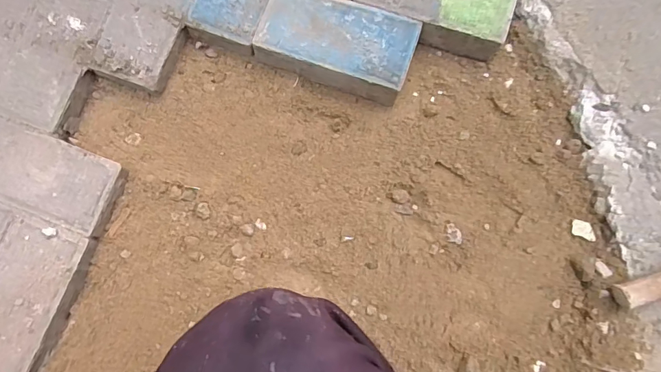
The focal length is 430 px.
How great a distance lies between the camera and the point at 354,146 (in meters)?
0.60

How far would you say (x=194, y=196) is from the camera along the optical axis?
1.889ft

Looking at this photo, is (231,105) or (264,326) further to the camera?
(231,105)

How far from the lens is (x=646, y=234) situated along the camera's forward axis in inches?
22.20

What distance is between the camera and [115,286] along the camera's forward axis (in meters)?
0.56

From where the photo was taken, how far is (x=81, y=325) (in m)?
0.54

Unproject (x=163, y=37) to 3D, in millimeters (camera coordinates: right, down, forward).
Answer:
(-233, -207, 570)

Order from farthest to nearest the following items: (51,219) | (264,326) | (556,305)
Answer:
(556,305)
(51,219)
(264,326)

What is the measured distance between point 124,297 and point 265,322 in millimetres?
417

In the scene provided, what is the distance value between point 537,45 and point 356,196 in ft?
1.06

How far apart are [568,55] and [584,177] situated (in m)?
0.16

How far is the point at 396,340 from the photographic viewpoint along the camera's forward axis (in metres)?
0.56

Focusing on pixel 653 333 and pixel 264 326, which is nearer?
pixel 264 326

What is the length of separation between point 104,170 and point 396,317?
16.55 inches

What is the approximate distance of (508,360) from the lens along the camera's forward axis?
0.56 metres

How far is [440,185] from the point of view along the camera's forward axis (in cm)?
60.7

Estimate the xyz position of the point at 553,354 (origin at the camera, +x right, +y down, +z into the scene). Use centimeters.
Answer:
(26.4, 20.2, 56.6)

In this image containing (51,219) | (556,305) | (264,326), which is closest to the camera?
(264,326)

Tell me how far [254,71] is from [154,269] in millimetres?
311

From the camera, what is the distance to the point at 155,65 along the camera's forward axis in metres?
0.57

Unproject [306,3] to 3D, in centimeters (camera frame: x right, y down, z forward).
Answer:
(-3.5, -25.0, 58.3)

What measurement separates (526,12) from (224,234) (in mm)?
517

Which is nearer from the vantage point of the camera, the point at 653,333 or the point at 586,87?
the point at 653,333
